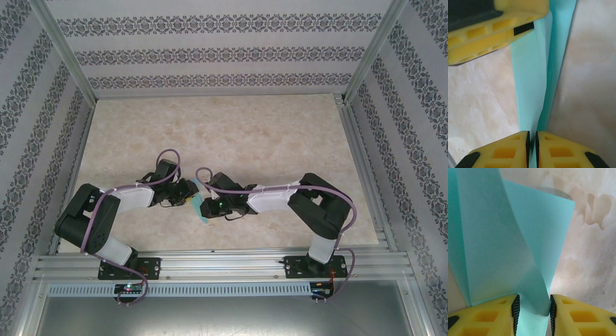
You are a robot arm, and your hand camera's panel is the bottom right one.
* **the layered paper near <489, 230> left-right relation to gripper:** Left.
